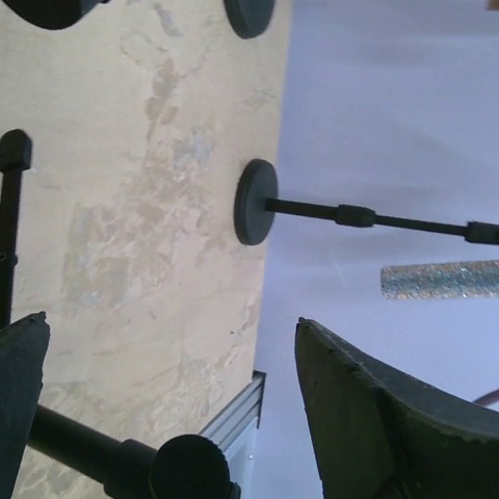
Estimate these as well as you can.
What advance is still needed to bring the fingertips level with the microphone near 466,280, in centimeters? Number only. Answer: 20.5
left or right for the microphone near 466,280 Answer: right
